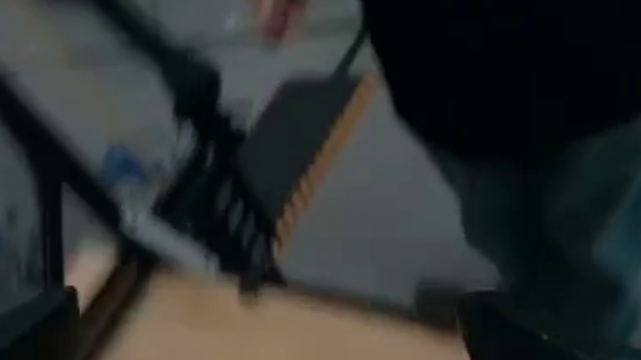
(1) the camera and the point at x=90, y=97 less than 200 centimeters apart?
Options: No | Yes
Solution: No
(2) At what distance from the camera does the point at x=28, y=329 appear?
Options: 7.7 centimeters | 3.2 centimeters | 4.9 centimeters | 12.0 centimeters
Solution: 7.7 centimeters
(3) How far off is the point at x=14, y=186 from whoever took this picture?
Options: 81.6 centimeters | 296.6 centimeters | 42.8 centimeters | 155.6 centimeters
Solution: 296.6 centimeters
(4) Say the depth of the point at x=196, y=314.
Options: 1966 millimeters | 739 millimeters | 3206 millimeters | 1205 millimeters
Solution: 739 millimeters
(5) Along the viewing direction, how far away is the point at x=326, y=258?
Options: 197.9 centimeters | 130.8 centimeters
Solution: 197.9 centimeters
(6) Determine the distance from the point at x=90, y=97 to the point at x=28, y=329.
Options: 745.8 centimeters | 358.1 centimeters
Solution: 358.1 centimeters
